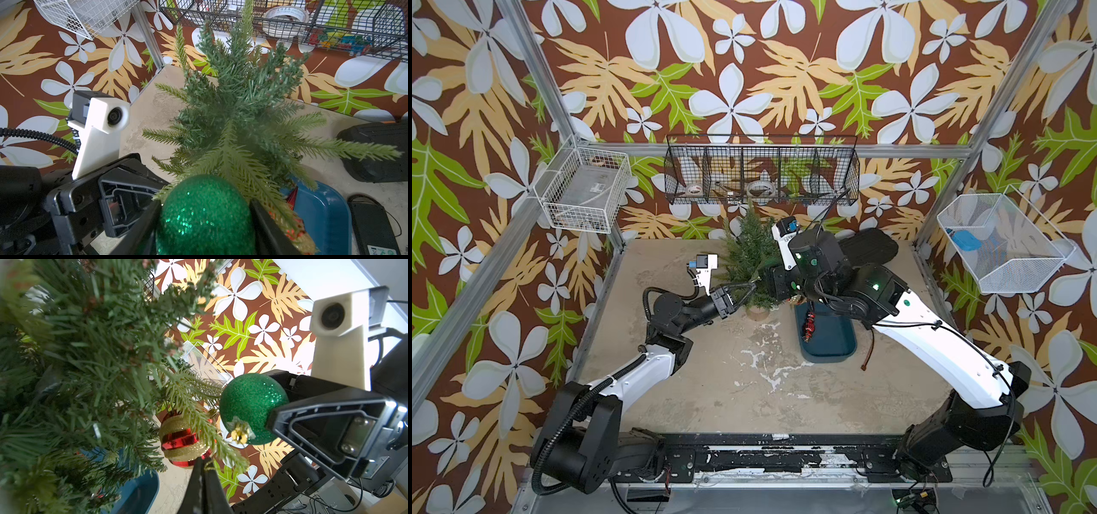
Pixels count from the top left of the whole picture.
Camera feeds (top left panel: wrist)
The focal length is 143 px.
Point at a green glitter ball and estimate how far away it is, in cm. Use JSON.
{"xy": [205, 222], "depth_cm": 6.8}
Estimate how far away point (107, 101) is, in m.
0.141
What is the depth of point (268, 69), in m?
0.155
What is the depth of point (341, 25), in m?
0.343
